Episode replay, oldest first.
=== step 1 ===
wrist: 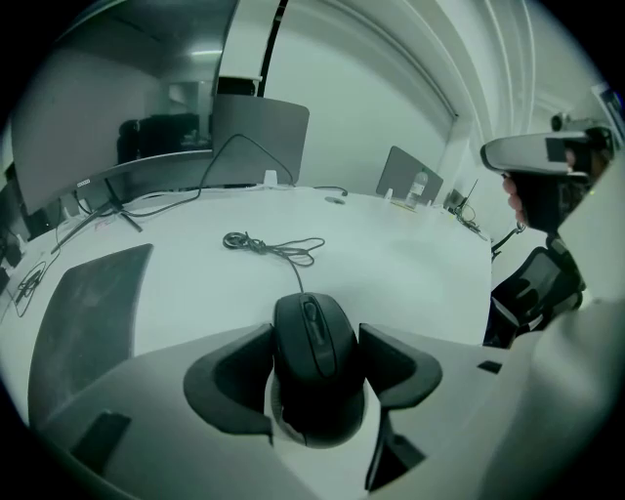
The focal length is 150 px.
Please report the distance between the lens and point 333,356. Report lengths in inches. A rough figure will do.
around 3 inches

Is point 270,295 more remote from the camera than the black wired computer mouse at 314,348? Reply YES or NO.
YES

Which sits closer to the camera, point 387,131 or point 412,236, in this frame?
point 412,236

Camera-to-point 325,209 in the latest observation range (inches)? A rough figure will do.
around 15 inches

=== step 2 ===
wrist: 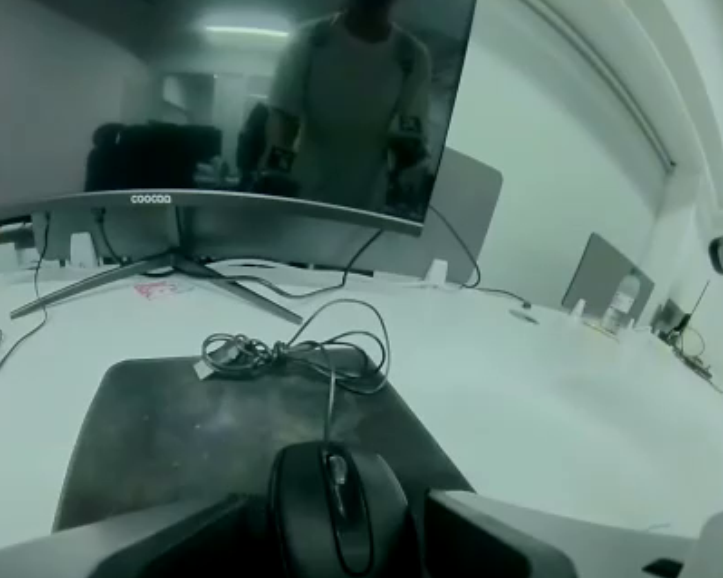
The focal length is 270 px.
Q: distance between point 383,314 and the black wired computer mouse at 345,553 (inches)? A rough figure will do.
around 12 inches

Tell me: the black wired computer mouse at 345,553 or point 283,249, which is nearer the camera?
the black wired computer mouse at 345,553

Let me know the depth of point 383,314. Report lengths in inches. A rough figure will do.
around 14 inches

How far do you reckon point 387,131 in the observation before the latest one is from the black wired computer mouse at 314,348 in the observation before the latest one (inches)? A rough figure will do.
around 46 inches

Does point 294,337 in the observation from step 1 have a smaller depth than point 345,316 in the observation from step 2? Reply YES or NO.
YES

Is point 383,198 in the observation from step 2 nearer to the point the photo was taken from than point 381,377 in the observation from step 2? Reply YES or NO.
NO

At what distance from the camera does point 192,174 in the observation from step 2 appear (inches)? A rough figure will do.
around 10 inches

